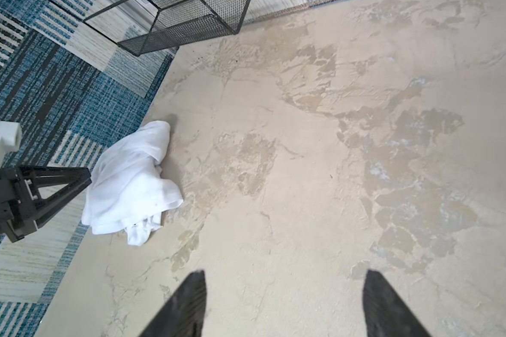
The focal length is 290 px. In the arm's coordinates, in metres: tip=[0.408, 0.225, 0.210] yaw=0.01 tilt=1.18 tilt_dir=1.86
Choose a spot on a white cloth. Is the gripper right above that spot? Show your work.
White cloth: at (130, 198)
Where the gripper would land: (418, 323)
Error right in the image ≈ -0.386 m
Error up in the image ≈ 0.174 m
Image right, in the arm's axes = (cos(yaw), sin(yaw)) = (cos(0.01), sin(0.01)) = (1.000, 0.010)
Image up, in the arm's axes = (-sin(yaw), cos(yaw)) = (-0.010, 1.000)
Move = error right * image right + error up * image up = -0.386 * (1.000, 0.010) + 0.174 * (-0.010, 1.000) = (-0.388, 0.170) m
Goal = tip + move = (0.408, 0.225) + (-0.388, 0.170) = (0.020, 0.395) m
Distance to move = sqrt((-0.388)^2 + 0.170^2) = 0.424 m
Lined up (within 0.02 m)? 0.424 >= 0.02, so no
